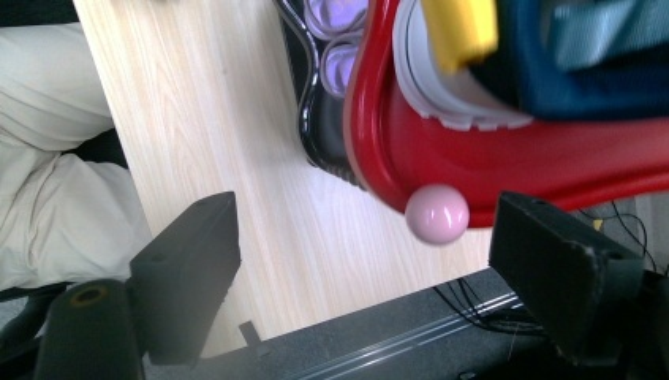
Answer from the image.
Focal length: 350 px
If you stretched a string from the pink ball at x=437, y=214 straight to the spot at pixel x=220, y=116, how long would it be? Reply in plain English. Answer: Taking depth into account, the pink ball at x=437, y=214 and the spot at pixel x=220, y=116 are 37.6 centimetres apart.
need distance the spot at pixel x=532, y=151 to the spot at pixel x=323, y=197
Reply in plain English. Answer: A straight line from the spot at pixel x=532, y=151 to the spot at pixel x=323, y=197 would be 35.1 centimetres long.
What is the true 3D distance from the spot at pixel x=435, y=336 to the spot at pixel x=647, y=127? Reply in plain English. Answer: The actual distance between the spot at pixel x=435, y=336 and the spot at pixel x=647, y=127 is close to 132.3 centimetres.
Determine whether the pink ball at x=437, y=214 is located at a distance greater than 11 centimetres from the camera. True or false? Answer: true
